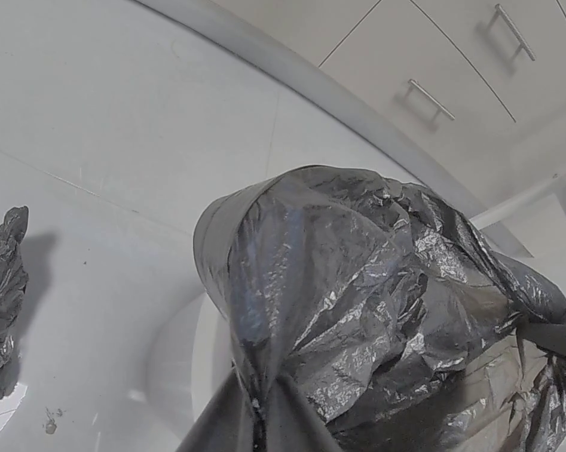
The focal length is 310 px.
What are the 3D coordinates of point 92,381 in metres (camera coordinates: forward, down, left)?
(0.266, 0.165, 0.193)

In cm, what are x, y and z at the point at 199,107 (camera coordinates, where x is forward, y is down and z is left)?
(50.9, -20.9, 14.4)

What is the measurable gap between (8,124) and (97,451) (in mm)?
407

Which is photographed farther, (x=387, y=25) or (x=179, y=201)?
(x=387, y=25)

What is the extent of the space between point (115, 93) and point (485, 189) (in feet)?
3.183

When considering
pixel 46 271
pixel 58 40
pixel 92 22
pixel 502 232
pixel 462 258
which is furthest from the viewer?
pixel 502 232

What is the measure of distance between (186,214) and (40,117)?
248 millimetres

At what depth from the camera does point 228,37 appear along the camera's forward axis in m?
0.597

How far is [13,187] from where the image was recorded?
28.2 cm

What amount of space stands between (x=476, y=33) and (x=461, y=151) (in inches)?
12.61

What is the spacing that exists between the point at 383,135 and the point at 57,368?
2.699ft

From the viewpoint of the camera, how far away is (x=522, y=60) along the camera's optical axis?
501 mm

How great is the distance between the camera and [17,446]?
19.3 cm

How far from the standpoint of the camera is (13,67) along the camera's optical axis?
0.321 metres

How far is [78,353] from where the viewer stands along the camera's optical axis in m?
0.269

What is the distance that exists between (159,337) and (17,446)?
7.64 inches

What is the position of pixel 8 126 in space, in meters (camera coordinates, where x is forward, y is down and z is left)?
(0.297, -0.127, 0.353)

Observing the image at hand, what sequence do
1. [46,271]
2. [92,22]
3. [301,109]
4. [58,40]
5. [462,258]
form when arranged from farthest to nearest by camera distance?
[301,109], [92,22], [58,40], [46,271], [462,258]

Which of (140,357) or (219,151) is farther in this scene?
(219,151)

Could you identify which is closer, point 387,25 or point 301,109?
point 387,25

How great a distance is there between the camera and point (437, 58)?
21.29 inches

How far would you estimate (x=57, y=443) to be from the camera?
0.219 metres

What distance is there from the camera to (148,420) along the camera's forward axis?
0.931 ft
